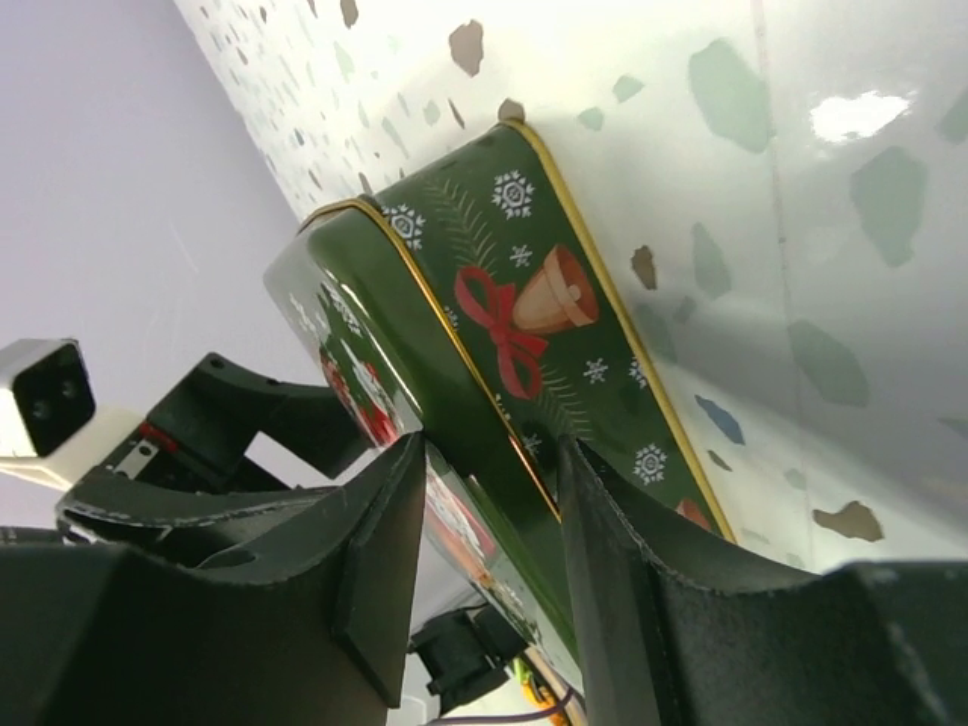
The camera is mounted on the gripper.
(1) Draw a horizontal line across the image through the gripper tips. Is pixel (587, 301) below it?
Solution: No.
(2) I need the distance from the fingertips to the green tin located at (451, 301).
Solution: 0.038 m.
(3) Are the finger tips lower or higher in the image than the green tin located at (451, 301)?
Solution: Lower.
